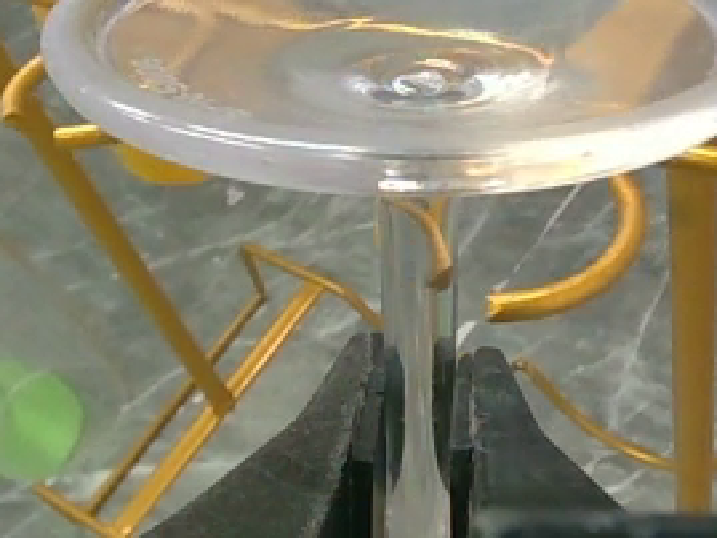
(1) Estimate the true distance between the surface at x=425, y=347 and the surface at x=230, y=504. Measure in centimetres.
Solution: 3.7 cm
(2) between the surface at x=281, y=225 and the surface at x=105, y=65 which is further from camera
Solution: The surface at x=281, y=225
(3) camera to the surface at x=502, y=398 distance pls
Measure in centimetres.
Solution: 12.3 cm
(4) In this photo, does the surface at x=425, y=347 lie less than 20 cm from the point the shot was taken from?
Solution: Yep
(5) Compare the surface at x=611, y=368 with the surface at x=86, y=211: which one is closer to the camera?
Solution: The surface at x=86, y=211
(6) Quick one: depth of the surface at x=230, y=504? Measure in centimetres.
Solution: 9.4 cm
